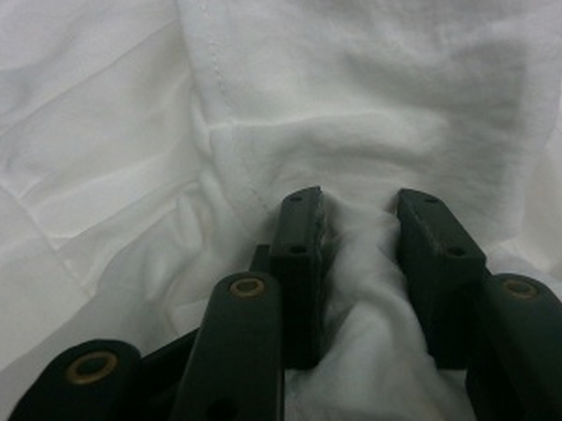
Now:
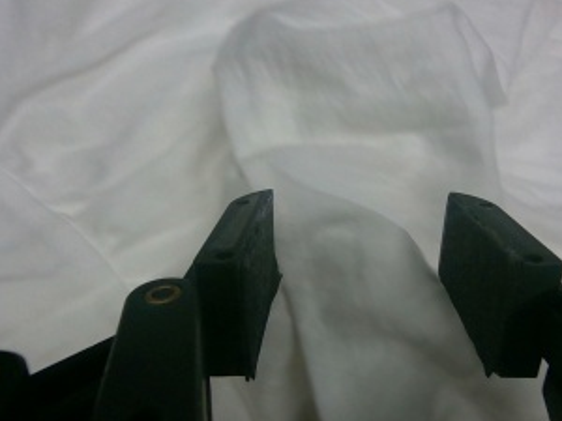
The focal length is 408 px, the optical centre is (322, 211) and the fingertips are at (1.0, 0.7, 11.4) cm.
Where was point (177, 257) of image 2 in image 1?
[117, 206]
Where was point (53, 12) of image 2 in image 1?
out of view
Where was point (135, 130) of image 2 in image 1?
[71, 43]
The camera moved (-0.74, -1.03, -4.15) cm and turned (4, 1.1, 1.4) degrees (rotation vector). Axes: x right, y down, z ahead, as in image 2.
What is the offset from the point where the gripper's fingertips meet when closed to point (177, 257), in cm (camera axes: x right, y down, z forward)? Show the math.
In image 1: (117, 206)
Lens distortion: small
Without the rotation = (117, 206) rotated by (-4, -1.1, -1.4) degrees = (107, 240)
Parallax in x = 107 - 177 = -70 px
Pixels from centre = 107 - 322 = -215 px
Depth = (focal length · move right - pixels from centre · move ahead) / parallax = (408 · (-0.74) - (-215) · (-4.15)) / (-70) = (-301.92 - 892.25) / (-70) = -1194.17 / (-70) = 17.1 cm
Right of the camera = (x - centre x) · depth / focal length = (177 - 322) · 17.1 / 408 = -6.1 cm
Down from the camera = (y - centre y) · depth / focal length = (257 - 211) · 17.1 / 408 = 1.9 cm
Offset = (right, down, depth) - fingertips = (-6.1, 1.9, 17.1) - (1.0, 0.7, 11.4) = (-7.1, 1.2, 5.7) cm
If I closed now, would that point be between the fingertips? no
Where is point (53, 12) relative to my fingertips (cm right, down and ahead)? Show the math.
In image 1: out of view, so can't triangulate
Depth ≈ 20.4 cm
Right of the camera ≈ -13.6 cm
Down from the camera ≈ -10.1 cm
Offset = (right, down, depth) - fingertips = (-13.6, -10.1, 20.4) - (1.0, 0.7, 11.4) = (-14.6, -10.8, 9.0) cm
If I closed now, would that point be between the fingertips? no
